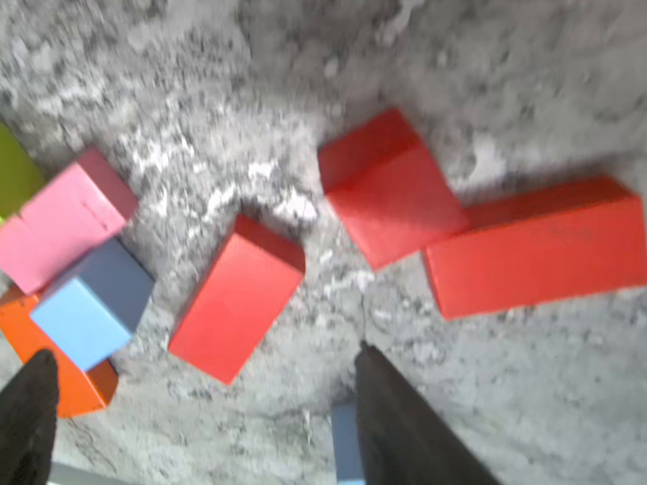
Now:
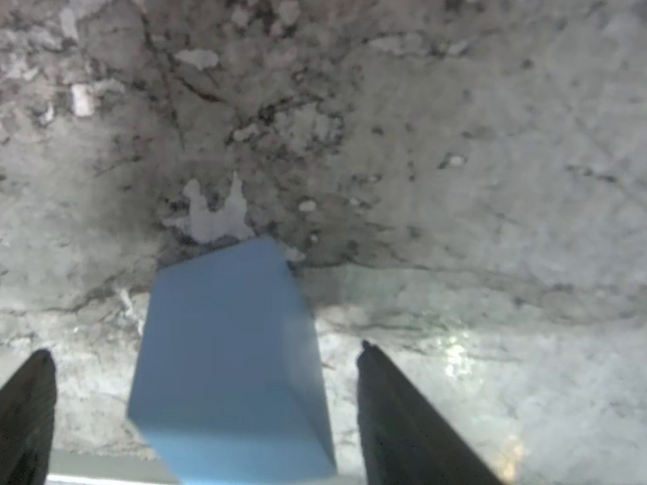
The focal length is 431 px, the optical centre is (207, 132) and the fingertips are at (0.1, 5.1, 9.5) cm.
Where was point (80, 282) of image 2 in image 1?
[284, 403]
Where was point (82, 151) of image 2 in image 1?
[312, 340]
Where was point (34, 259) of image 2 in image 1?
[264, 386]
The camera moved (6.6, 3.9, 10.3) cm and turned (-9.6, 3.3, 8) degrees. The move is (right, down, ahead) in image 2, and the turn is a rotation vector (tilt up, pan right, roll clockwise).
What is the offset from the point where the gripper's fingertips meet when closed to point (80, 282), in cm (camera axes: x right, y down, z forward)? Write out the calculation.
Match in image 1: (284, 403)
Lens distortion: small
Without the rotation = (284, 403) rotated by (9.6, -3.3, -8) degrees = (282, 299)
Parallax in x = 282 - 80 = 202 px
Pixels from centre = 282 - 207 = 75 px
Depth = (focal length * move right - pixels from centre * move ahead) / parallax = (431 * 6.6 - 75 * 10.3) / 202 = (2844.6 - 772.5) / 202 = 2072.1 / 202 = 10.3 cm
Right of the camera ~ -3.0 cm
Down from the camera ~ 3.3 cm
Offset = (right, down, depth) - fingertips = (-3.0, 3.3, 10.3) - (0.1, 5.1, 9.5) = (-3.1, -1.8, 0.8) cm
Is that point where the fingertips would close? maybe
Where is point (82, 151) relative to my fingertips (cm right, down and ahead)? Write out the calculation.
Match in image 1: (312, 340)
Lens distortion: small
Without the rotation = (312, 340) rotated by (9.6, -3.3, -8) degrees = (302, 242)
Parallax in x = 302 - 82 = 220 px
Pixels from centre = 302 - 207 = 95 px
Depth = (focal length * move right - pixels from centre * move ahead) / parallax = (431 * 6.6 - 95 * 10.3) / 220 = (2844.6 - 978.5) / 220 = 1866.1 / 220 = 8.5 cm
Right of the camera = (x - centre x) * depth / focal length = (82 - 207) * 8.5 / 431 = -2.5 cm
Down from the camera = (y - centre y) * depth / focal length = (151 - 132) * 8.5 / 431 = 0.4 cm
Offset = (right, down, depth) - fingertips = (-2.5, 0.4, 8.5) - (0.1, 5.1, 9.5) = (-2.6, -4.7, -1.0) cm
Is that point where the fingertips would close? no
